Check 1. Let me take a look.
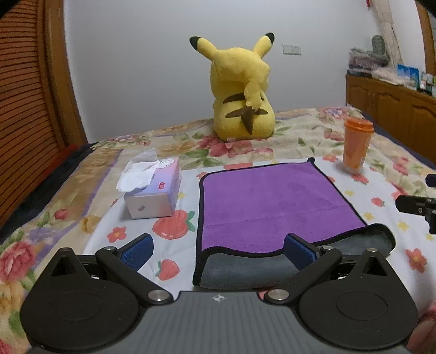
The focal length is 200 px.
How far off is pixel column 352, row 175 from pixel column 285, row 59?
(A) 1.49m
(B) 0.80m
A
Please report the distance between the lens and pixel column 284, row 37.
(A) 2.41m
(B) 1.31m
B
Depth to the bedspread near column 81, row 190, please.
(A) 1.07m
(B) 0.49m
B
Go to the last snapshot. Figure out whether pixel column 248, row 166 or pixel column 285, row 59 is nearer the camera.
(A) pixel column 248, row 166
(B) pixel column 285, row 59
A
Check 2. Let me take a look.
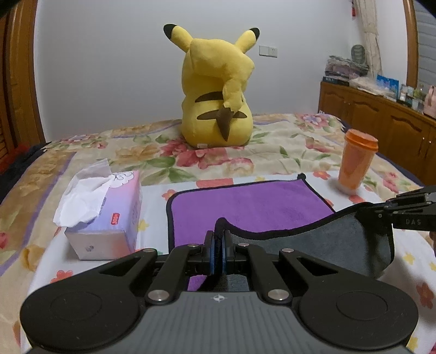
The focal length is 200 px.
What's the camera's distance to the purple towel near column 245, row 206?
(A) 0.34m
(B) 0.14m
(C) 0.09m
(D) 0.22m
A
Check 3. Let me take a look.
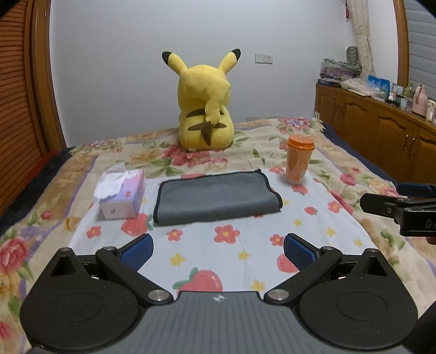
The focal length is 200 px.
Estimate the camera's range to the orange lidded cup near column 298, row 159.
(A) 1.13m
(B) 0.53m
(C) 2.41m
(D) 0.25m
B
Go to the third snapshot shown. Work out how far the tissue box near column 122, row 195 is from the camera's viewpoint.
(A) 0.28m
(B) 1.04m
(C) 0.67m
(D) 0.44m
D
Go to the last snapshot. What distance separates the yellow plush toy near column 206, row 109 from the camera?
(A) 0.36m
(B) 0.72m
B
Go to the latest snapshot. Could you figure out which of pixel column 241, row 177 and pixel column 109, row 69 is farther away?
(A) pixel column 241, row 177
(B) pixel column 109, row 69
B
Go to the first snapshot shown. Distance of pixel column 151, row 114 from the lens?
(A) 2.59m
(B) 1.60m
B
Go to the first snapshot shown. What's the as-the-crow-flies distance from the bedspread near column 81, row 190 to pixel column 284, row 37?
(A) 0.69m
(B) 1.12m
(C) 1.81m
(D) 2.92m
C
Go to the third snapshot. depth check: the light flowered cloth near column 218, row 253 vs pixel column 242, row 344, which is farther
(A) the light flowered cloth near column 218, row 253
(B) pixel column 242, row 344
A
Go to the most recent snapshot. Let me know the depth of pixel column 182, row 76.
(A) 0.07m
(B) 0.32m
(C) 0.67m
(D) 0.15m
C
